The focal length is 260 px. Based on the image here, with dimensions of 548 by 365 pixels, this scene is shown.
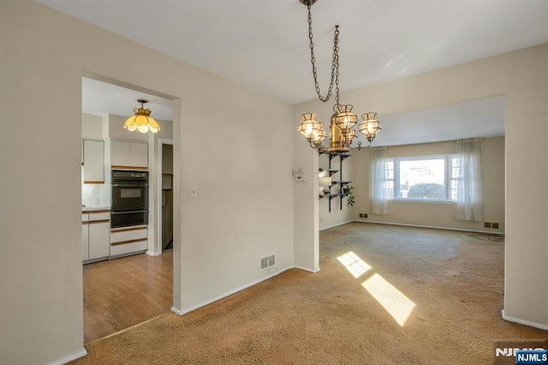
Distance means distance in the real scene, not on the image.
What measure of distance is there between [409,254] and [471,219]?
3303 millimetres

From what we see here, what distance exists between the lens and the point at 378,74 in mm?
2871

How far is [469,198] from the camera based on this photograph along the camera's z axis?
6641mm

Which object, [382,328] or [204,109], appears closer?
[382,328]

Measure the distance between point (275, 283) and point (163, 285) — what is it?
4.68 feet

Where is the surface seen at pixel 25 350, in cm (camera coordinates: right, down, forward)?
(-163, 110, 169)

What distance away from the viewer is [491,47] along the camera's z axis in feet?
7.56

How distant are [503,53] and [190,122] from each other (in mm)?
3056

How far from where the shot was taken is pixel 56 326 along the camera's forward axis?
1.82m

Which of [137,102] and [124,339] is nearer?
[124,339]

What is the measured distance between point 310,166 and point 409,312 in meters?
2.09

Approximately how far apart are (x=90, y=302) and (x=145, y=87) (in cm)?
239

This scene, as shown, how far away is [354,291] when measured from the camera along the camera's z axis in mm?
3068

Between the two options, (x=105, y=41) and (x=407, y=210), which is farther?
(x=407, y=210)

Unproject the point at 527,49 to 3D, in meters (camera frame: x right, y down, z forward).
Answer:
(2.27, -1.19, 2.31)

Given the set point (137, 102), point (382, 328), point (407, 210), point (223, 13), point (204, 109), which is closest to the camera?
point (223, 13)

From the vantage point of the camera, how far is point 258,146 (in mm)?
3389

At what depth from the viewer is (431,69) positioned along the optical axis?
8.98 feet

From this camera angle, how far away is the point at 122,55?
2.15 m

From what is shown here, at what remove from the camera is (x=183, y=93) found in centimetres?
258

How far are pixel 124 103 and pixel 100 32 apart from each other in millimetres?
1890

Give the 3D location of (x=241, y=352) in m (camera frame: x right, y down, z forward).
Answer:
(-0.25, 1.31, 1.99)

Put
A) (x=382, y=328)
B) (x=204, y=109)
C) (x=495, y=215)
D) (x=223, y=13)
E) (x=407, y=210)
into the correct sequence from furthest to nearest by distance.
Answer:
(x=407, y=210) > (x=495, y=215) > (x=204, y=109) > (x=382, y=328) > (x=223, y=13)
